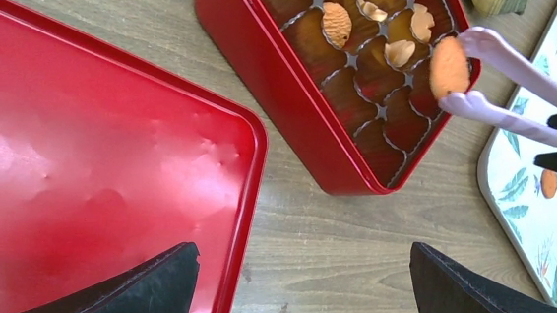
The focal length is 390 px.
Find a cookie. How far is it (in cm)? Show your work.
Position in the image: (449, 77)
Opposite edges: (442, 39), (452, 92)
Span in the image = √((452 - 442)² + (92 - 39)²) = 54 px
Actual span ≈ 3.3 cm
Depth = focal length × actual span / span in the image = 390 × 3.3 / 54 = 23.8 cm
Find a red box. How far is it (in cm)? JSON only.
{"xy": [232, 11], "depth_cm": 22.1}
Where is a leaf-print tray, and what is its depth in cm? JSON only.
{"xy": [549, 231], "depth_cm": 54.8}
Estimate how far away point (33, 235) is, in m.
0.20
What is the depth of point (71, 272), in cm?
20.5
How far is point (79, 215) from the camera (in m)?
0.21
